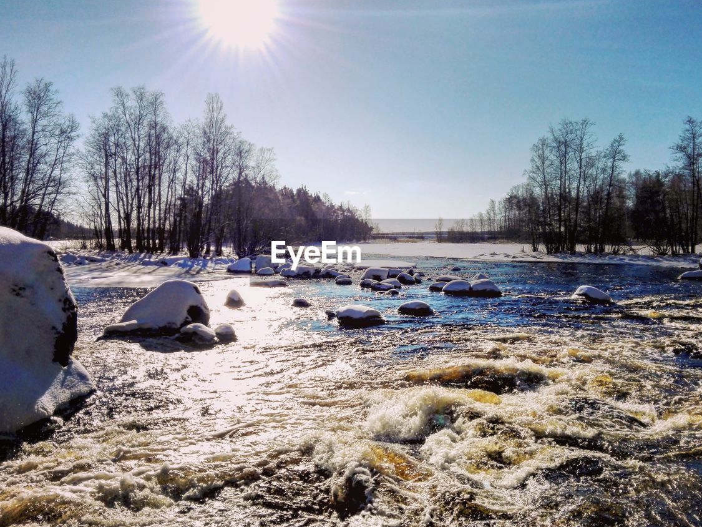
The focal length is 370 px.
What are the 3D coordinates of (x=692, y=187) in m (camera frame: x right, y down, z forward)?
(28.08, -6.22, 28.49)

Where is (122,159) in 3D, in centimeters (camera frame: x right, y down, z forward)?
(-1907, -875, 3153)

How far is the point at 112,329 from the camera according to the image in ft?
26.4

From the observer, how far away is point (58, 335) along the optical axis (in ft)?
15.8

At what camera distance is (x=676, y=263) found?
25318mm

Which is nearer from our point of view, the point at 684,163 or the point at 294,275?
the point at 294,275

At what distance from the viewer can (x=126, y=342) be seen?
750 centimetres

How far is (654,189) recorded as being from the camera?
3192 centimetres

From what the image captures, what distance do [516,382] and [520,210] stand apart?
157ft

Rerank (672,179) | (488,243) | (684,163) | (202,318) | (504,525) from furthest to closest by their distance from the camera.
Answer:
1. (488,243)
2. (672,179)
3. (684,163)
4. (202,318)
5. (504,525)

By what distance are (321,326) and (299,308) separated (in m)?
2.73

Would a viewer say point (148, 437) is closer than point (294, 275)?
Yes

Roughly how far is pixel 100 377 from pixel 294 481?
4108mm

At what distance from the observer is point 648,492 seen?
2.82 meters

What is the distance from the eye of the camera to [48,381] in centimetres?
457

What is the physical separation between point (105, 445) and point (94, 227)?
42275 millimetres

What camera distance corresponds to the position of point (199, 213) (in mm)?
28941

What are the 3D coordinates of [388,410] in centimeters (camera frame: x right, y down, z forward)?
(45, 172, 433)

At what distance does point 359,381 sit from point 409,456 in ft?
6.78

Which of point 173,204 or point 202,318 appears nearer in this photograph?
point 202,318

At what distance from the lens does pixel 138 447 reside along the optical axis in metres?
3.71

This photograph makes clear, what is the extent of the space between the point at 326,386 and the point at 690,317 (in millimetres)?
10038

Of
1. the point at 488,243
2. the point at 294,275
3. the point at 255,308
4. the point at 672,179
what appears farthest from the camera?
the point at 488,243
